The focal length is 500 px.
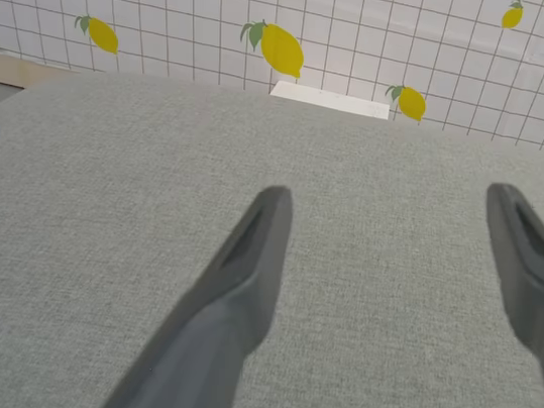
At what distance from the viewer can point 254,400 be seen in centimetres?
20.6

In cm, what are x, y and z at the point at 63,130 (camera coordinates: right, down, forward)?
(-14.3, -5.2, 37.1)

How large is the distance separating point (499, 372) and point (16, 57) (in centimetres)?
112.8

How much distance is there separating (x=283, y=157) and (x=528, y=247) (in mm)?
270

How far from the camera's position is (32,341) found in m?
0.227

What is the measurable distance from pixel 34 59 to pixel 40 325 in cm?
98.5

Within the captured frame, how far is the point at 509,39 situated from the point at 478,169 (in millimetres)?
560

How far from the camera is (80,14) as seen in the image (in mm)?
979

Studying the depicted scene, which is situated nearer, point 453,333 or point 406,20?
point 453,333

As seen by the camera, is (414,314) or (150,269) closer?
(414,314)

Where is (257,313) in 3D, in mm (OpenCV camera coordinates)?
(-2, 19, 90)

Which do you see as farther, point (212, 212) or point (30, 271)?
point (212, 212)

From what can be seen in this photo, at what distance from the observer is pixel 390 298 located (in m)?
0.246

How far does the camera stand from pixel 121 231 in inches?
11.08

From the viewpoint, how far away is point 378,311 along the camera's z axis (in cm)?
24.0

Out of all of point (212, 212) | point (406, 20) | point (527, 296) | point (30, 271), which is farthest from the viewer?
point (406, 20)

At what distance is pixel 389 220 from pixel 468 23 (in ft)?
2.110

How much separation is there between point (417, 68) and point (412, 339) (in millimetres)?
730

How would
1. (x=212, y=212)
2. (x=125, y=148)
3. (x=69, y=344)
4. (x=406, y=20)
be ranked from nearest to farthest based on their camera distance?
1. (x=69, y=344)
2. (x=212, y=212)
3. (x=125, y=148)
4. (x=406, y=20)

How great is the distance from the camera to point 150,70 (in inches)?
39.74

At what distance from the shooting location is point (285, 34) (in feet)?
2.920

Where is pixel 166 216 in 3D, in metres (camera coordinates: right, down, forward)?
(-0.057, 0.006, 0.291)

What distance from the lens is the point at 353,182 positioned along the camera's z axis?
325mm
